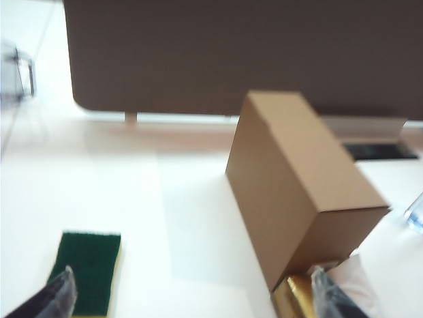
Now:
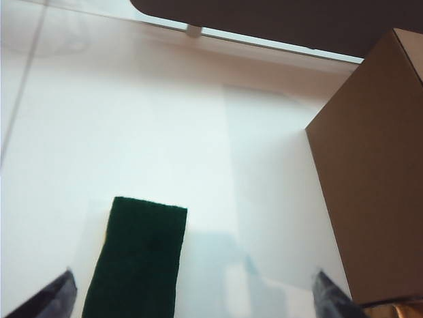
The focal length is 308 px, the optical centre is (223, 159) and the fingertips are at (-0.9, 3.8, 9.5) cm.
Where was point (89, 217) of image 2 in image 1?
[46, 253]
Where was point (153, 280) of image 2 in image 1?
[92, 284]
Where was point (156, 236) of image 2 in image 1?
[95, 255]
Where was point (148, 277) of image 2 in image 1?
[88, 282]
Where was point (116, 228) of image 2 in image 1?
[64, 252]
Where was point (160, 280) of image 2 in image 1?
[97, 284]
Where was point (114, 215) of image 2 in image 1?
[63, 244]
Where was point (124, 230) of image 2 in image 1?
[70, 253]
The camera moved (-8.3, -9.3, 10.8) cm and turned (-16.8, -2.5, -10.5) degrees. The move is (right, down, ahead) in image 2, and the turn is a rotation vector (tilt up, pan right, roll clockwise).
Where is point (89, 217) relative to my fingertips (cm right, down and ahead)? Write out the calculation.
Match in image 1: (46, 253)
Lens distortion: small
With the camera's turn undone = (46, 253) rotated by (16.8, 2.5, 10.5) degrees = (63, 129)
Disparity in y = 129 − 217 = -88 px
Pixels from centre = 129 − 159 = -30 px
Depth = (focal length × move down − pixels from centre × move ahead) / disparity = (308 × (-9.3) − (-30) × 10.8) / (-88) = (-2864.4 − (-324)) / (-88) = -2540.4 / (-88) = 28.9 cm
Right of the camera = (x − centre x) × depth / focal length = (89 − 223) × 28.9 / 308 = -12.6 cm
Down from the camera = (y − centre y) × depth / focal length = (217 − 159) × 28.9 / 308 = 5.4 cm
From the fingertips = (right, down, depth) − fingertips = (-12.6, 5.4, 28.9) − (-0.9, 3.8, 9.5) = (-11.7, 1.6, 19.4) cm
Would the fingertips close on that exact spot? no
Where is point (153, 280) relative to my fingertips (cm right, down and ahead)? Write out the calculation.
Match in image 1: (92, 284)
Lens distortion: small
With the camera's turn undone = (92, 284) rotated by (16.8, 2.5, 10.5) degrees = (104, 165)
Disparity in y = 165 − 280 = -115 px
Pixels from centre = 165 − 159 = 6 px
Depth = (focal length × move down − pixels from centre × move ahead) / disparity = (308 × (-9.3) − 6 × 10.8) / (-115) = (-2864.4 − 64.8) / (-115) = -2929.2 / (-115) = 25.5 cm
Right of the camera = (x − centre x) × depth / focal length = (153 − 223) × 25.5 / 308 = -5.8 cm
Down from the camera = (y − centre y) × depth / focal length = (280 − 159) × 25.5 / 308 = 10.0 cm
From the fingertips = (right, down, depth) − fingertips = (-5.8, 10.0, 25.5) − (-0.9, 3.8, 9.5) = (-4.9, 6.2, 16.0) cm
Would the fingertips close on that exact spot? no
